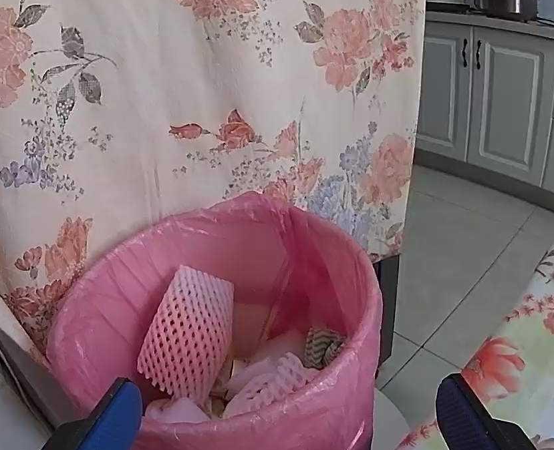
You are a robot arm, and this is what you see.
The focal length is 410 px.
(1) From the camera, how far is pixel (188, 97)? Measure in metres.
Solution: roughly 0.385 metres
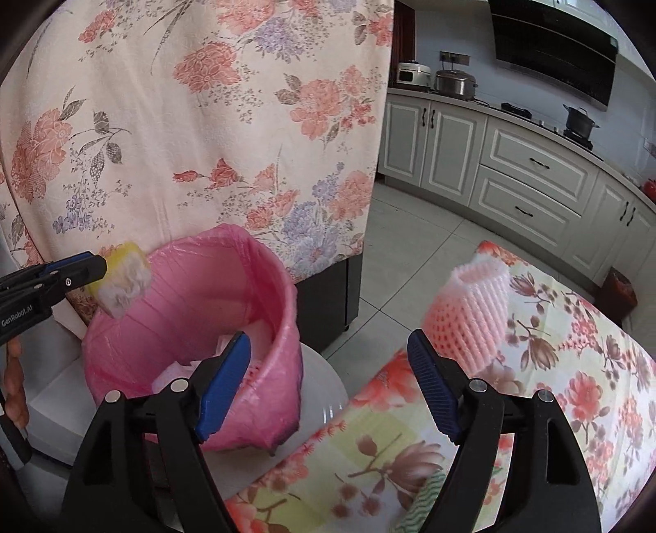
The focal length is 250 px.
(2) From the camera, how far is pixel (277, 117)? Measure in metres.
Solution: roughly 0.321 metres
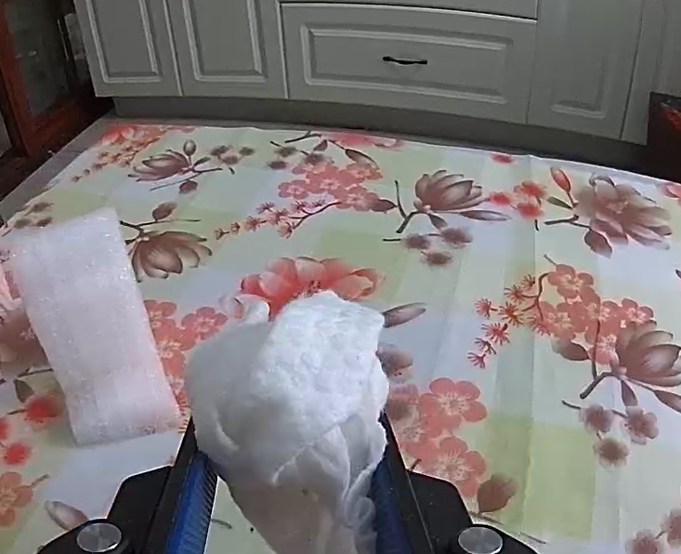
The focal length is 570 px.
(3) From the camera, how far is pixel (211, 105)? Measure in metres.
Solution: roughly 1.826 metres
